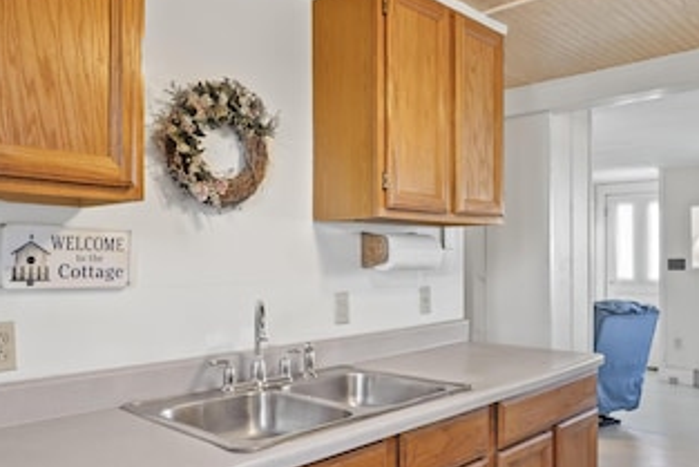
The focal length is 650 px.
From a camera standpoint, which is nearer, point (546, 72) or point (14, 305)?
point (14, 305)

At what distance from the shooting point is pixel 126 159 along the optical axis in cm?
146

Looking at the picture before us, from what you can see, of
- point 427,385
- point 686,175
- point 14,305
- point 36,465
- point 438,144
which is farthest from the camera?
point 686,175

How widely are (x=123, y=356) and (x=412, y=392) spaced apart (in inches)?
34.1

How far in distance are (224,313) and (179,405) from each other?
1.20ft

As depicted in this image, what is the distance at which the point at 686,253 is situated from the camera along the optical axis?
21.7 ft

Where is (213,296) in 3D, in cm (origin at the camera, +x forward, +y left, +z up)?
(199, 42, -20)

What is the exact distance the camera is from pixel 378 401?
2.11m

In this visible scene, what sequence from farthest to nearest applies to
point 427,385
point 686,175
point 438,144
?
point 686,175, point 438,144, point 427,385

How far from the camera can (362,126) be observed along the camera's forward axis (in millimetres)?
2157

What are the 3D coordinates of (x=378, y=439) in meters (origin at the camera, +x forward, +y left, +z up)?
(1.53, -0.07, -0.50)

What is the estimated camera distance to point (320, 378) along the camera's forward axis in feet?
6.97

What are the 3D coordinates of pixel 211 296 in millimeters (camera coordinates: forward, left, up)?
(1986, 428, -197)

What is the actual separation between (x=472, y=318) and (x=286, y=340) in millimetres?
1849

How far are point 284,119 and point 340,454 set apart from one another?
122 centimetres

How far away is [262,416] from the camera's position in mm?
1897

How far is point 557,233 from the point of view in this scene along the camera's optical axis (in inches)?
138

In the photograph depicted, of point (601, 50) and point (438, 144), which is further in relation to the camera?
point (601, 50)

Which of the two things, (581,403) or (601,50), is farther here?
(601,50)

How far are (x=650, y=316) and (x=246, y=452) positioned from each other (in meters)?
4.33

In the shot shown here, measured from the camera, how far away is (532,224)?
11.6ft

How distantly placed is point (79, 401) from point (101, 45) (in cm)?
87

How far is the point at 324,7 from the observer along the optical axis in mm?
2312
